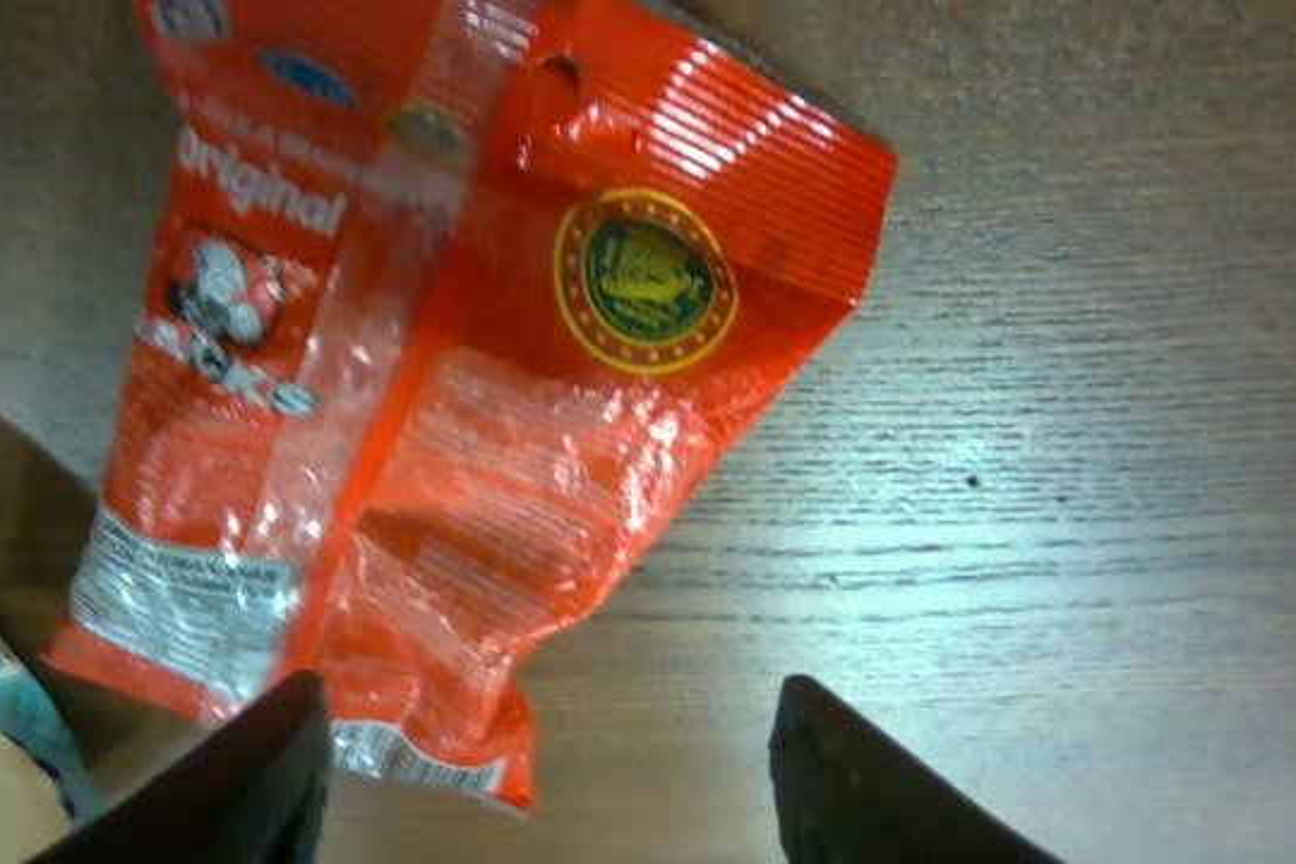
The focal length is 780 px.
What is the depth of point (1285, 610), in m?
0.177
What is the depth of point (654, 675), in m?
0.189
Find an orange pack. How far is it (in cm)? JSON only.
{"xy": [514, 248], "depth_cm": 11.0}
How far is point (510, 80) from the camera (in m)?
0.103
